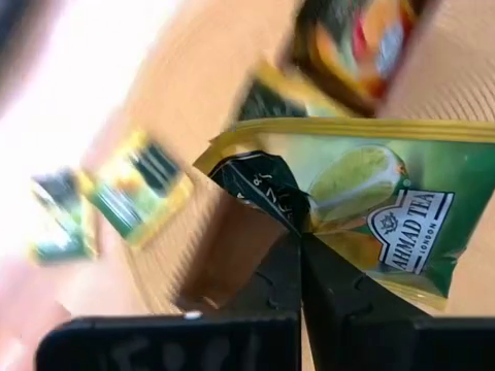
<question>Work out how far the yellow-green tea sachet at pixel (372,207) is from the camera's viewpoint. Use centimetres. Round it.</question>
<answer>About 10 centimetres</answer>
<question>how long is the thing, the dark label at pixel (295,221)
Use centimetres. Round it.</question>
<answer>About 3 centimetres</answer>
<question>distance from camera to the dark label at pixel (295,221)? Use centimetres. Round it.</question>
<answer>About 11 centimetres</answer>
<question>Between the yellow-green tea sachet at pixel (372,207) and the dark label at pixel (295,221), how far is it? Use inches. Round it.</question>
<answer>About 1 inch</answer>
